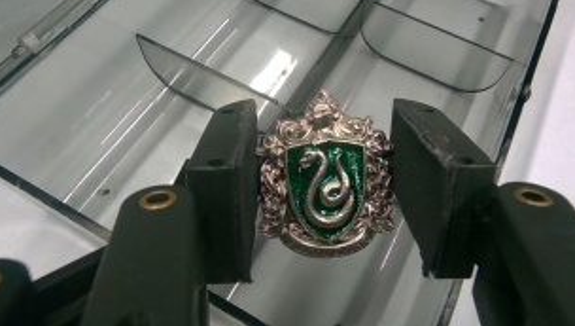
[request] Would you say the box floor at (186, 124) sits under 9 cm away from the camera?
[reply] no
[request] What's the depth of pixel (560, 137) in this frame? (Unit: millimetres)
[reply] 158 mm
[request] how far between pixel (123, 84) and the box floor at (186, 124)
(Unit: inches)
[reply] 1.2 in
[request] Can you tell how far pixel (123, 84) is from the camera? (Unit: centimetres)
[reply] 16.1 cm
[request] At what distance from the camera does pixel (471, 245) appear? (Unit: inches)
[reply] 2.9 in
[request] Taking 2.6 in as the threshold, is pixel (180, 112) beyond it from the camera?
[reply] yes
